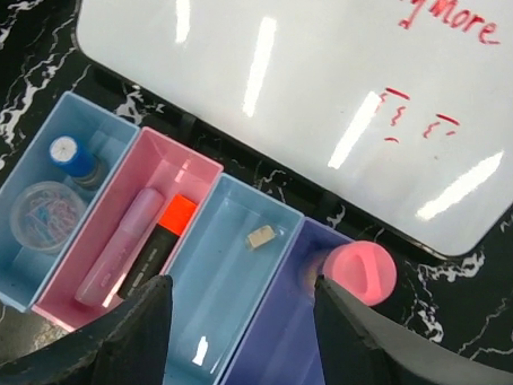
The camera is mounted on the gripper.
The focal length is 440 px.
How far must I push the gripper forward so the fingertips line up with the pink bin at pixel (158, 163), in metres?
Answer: Approximately 0.237 m.
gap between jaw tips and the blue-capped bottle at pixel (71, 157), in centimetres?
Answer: That's about 26.2 cm.
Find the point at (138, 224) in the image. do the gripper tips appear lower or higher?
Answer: The gripper tips are lower in the image.
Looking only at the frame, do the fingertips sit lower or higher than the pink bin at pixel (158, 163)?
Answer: In the frame, the fingertips appear lower than the pink bin at pixel (158, 163).
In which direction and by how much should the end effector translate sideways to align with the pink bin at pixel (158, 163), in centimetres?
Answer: Roughly 7.9 cm left.
